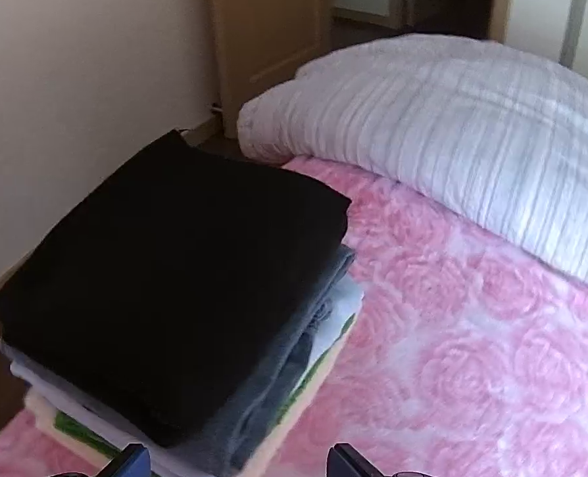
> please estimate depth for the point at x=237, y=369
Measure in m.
approximately 0.33 m
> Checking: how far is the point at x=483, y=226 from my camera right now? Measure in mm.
approximately 718 mm
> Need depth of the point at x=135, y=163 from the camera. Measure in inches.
approximately 18 in
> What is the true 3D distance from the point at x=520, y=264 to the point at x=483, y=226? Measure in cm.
approximately 8 cm
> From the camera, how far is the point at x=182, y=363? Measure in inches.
approximately 13 in
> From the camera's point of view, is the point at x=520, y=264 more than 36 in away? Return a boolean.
false
